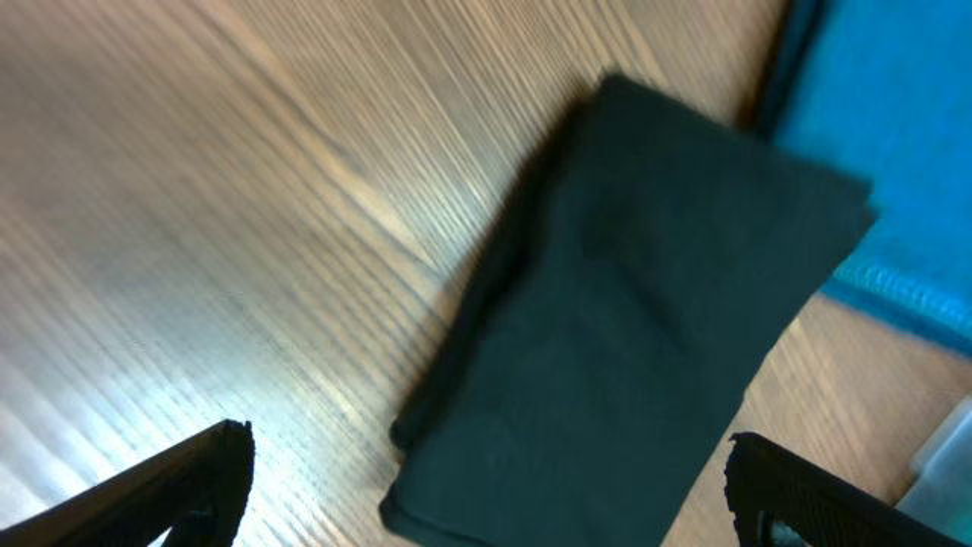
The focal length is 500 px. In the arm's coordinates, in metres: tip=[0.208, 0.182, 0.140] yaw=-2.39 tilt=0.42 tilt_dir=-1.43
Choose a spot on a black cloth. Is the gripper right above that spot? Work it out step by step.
Black cloth: pixel (673, 236)
Going straight down, the gripper lands at: (407, 308)
Offset right in the image ≈ 0.112 m
Offset up in the image ≈ 0.038 m
Image right, in the arm's axes = (cos(yaw), sin(yaw)) = (cos(-2.39), sin(-2.39)) = (-0.731, -0.683)
Image up, in the arm's axes = (-sin(yaw), cos(yaw)) = (0.683, -0.731)
Move = offset right × image right + offset up × image up = 0.112 × (-0.731, -0.683) + 0.038 × (0.683, -0.731) = (-0.056, -0.104) m
Goal = tip + move = (0.208, 0.182) + (-0.056, -0.104) = (0.152, 0.078) m
Length of the move = √((-0.056)² + (-0.104)²) = 0.118 m
Lined up (within 0.02 m)? 0.118 ≥ 0.02, so no
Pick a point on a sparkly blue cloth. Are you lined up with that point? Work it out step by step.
Sparkly blue cloth: pixel (866, 108)
Going straight down, the gripper lands at: (407, 308)
Offset right in the image ≈ 0.227 m
Offset up in the image ≈ 0.102 m
Image right, in the arm's axes = (cos(yaw), sin(yaw)) = (cos(-2.39), sin(-2.39)) = (-0.731, -0.683)
Image up, in the arm's axes = (-sin(yaw), cos(yaw)) = (0.683, -0.731)
Move = offset right × image right + offset up × image up = 0.227 × (-0.731, -0.683) + 0.102 × (0.683, -0.731) = (-0.096, -0.230) m
Goal = tip + move = (0.208, 0.182) + (-0.096, -0.230) = (0.112, -0.048) m
Length of the move = √((-0.096)² + (-0.230)²) = 0.249 m
Lined up (within 0.02 m)? 0.249 ≥ 0.02, so no
